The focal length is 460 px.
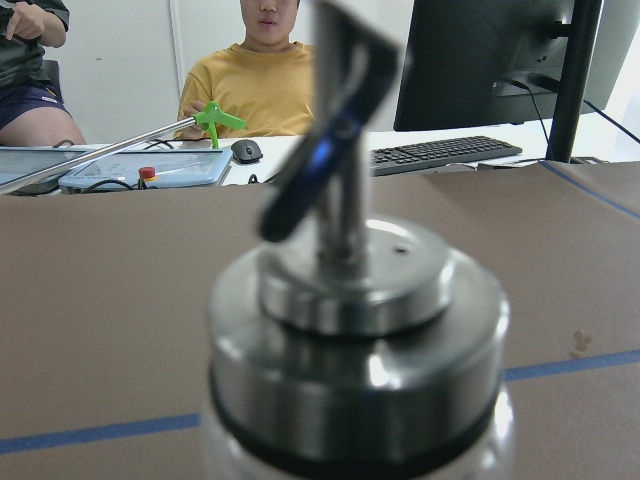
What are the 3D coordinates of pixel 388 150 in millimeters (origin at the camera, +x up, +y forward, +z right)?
(208, 1091, 159)

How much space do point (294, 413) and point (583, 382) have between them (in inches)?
9.14

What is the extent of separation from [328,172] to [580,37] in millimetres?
759

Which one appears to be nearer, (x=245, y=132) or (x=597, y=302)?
(x=597, y=302)

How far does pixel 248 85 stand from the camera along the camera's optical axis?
53.86 inches

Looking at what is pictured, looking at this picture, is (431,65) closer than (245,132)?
Yes

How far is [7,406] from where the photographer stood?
271mm

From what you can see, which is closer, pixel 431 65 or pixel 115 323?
pixel 115 323

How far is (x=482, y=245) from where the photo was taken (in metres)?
0.463

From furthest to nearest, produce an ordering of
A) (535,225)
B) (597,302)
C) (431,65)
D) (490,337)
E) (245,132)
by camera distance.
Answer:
1. (245,132)
2. (431,65)
3. (535,225)
4. (597,302)
5. (490,337)

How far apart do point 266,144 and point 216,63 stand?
0.377m

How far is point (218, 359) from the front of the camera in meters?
0.159

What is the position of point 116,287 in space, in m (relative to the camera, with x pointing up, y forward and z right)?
(-0.041, 0.390, -0.173)

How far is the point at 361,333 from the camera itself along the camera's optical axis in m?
0.144

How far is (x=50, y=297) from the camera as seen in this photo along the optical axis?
0.376 metres

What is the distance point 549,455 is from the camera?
0.242 meters

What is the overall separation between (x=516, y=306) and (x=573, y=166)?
1.391 feet

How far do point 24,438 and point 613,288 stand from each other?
0.439 m

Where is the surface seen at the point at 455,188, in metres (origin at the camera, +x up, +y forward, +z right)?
(0.066, 0.614, 0.178)

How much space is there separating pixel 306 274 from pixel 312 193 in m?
0.029

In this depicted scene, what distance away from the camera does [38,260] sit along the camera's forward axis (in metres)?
0.431

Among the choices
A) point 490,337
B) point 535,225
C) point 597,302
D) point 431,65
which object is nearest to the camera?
point 490,337

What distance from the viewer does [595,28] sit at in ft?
2.321
